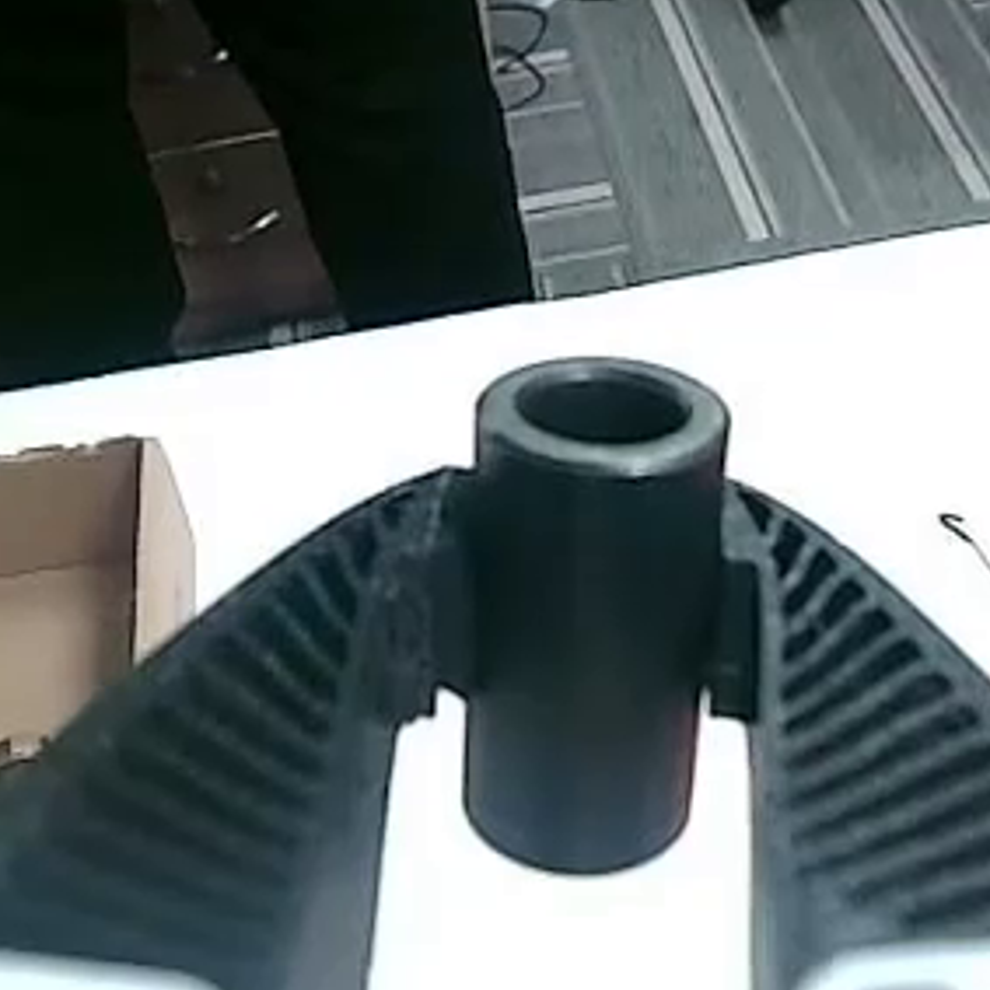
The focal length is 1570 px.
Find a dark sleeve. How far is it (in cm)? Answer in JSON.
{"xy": [599, 648], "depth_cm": 13.5}
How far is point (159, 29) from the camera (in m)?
1.372
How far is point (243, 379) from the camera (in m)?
0.513
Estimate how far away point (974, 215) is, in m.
1.482
